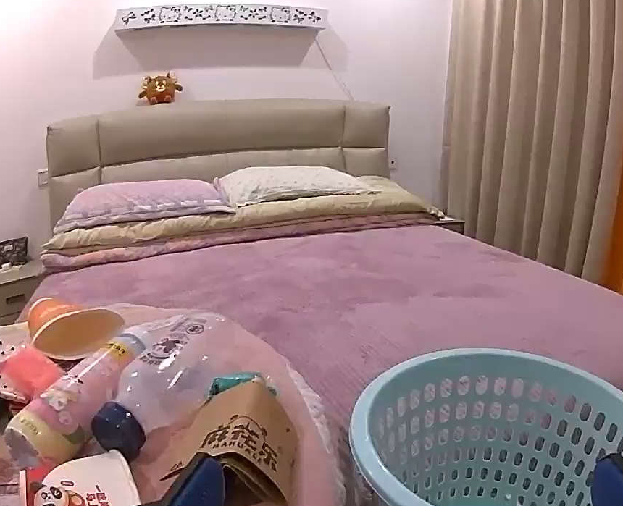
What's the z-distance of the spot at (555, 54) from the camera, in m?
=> 1.83 m
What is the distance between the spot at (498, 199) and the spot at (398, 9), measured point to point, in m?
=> 1.42 m
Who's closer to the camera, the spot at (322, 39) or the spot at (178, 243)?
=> The spot at (178, 243)
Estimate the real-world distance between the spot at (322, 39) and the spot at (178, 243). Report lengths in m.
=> 1.57 m
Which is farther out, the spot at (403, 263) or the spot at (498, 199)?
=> The spot at (498, 199)
